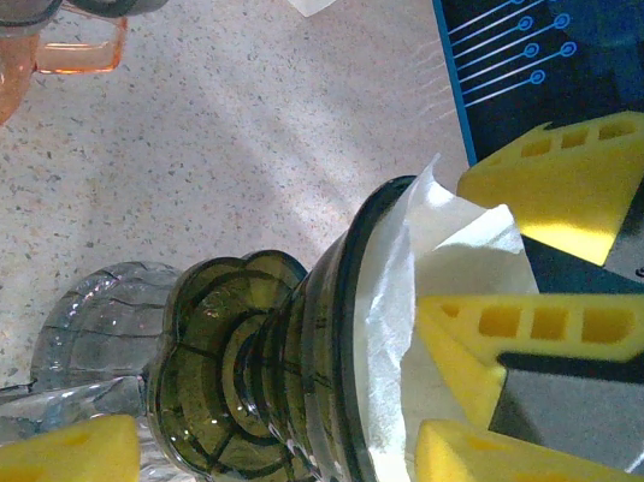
Give me the fingertip distance to the handle near (105,1). (in centimeters)
Roughly 10.7 cm.
